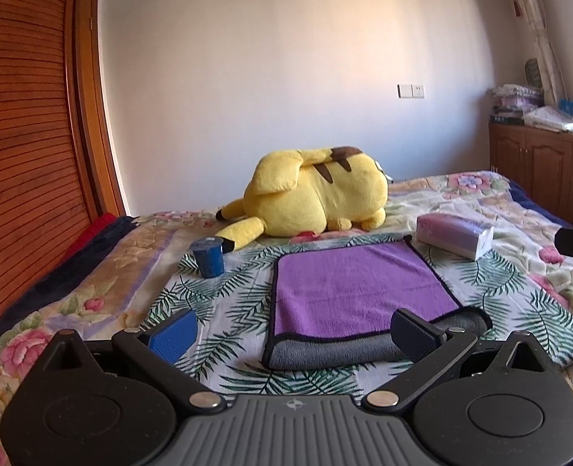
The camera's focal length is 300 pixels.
**Question:** what is distance of the point at <325, 391> to the camera
Report lengths in metres.
**Answer:** 0.288 meters

**Question:** Where in the image do you see a tissue pack, and how far from the camera (in metres)?
**Answer:** <452, 237>, 0.528 meters

**Question:** Find a small blue cup and give the pixel.
**Answer:** <209, 259>

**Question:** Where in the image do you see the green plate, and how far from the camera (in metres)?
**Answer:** No green plate in this image

**Question:** Is it the point at <306, 51> or the yellow plush toy that's closer to the camera?
**Answer:** The yellow plush toy

